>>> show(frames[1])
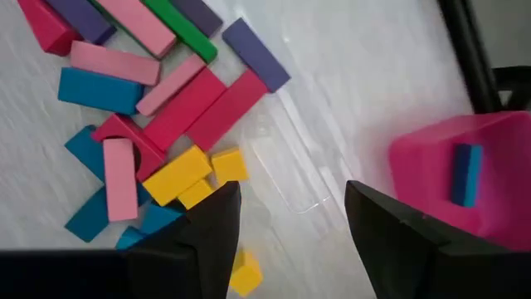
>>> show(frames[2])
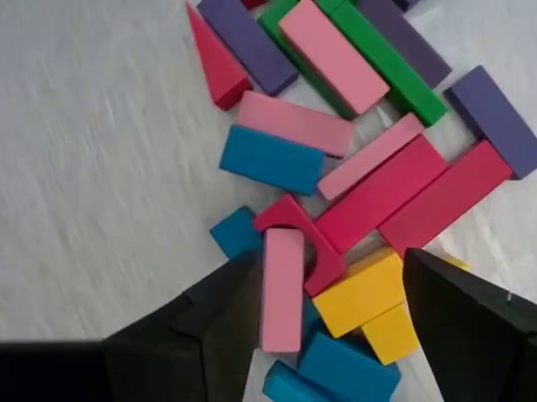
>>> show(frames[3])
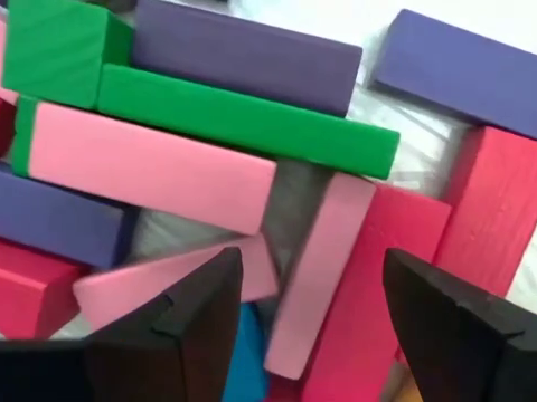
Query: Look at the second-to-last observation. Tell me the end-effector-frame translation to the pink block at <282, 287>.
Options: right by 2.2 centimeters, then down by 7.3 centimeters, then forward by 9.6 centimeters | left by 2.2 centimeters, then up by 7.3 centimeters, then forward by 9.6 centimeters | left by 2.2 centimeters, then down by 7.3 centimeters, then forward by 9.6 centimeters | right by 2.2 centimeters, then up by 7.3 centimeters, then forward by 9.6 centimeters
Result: left by 2.2 centimeters, then down by 7.3 centimeters, then forward by 9.6 centimeters
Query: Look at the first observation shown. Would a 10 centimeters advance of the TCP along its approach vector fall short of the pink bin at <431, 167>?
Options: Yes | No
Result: Yes
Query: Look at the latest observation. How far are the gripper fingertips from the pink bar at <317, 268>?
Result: 1.4 centimeters
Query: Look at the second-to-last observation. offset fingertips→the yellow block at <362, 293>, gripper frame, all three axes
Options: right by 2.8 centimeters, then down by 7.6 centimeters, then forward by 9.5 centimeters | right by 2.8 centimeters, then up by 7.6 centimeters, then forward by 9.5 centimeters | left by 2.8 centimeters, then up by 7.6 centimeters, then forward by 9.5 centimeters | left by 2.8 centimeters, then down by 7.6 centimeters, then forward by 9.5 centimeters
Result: right by 2.8 centimeters, then down by 7.6 centimeters, then forward by 9.5 centimeters
